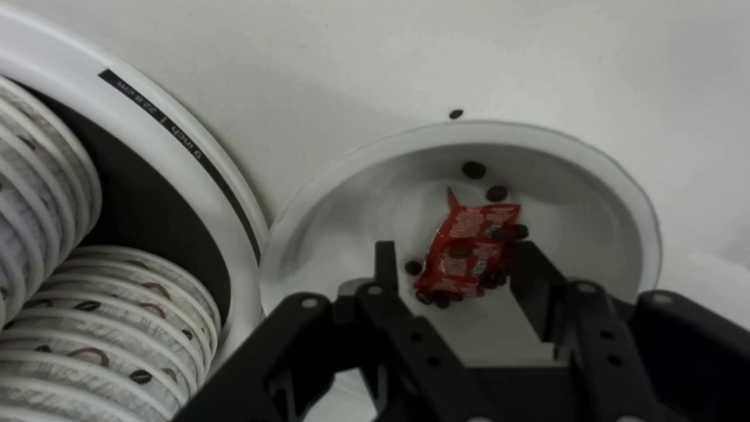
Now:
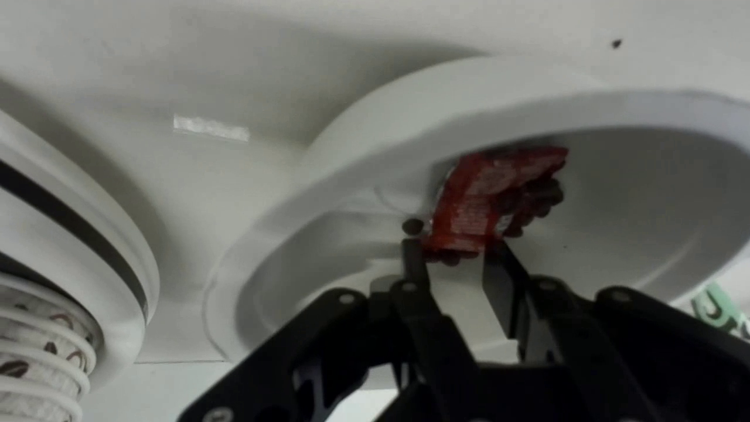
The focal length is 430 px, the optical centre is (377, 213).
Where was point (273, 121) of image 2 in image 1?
[375, 209]
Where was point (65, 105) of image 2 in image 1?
[268, 183]
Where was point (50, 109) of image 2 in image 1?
[259, 184]
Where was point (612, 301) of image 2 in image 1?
on the gripper
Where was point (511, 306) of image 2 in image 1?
on the gripper
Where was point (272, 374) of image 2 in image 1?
on the gripper
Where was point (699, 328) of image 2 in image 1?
on the gripper
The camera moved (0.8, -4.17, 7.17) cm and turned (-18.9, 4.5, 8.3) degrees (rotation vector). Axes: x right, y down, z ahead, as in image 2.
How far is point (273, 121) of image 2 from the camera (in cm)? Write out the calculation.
In image 1: (375, 209)
Lens distortion: small
With the camera's turn undone = (375, 209) rotated by (18.9, -4.5, -8.3) degrees = (328, 64)
Disparity in y = 64 - 121 = -57 px
Pixels from centre = 64 - 213 = -149 px
Depth = (focal length · move down - pixels from centre · move ahead) / disparity = (430 · (-4.17) - (-149) · 7.17) / (-57) = (-1793.1 - (-1068.33)) / (-57) = -724.77 / (-57) = 12.7 cm
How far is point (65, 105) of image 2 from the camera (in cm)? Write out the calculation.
In image 1: (268, 183)
Lens distortion: small
With the camera's turn undone = (268, 183) rotated by (18.9, -4.5, -8.3) degrees = (207, 50)
Disparity in x = 207 - 65 = 142 px
Pixels from centre = 207 - 377 = -170 px
Depth = (focal length · move right - pixels from centre · move ahead) / disparity = (430 · 0.8 - (-170) · 7.17) / 142 = (344 - (-1218.9)) / 142 = 1562.9 / 142 = 11.0 cm
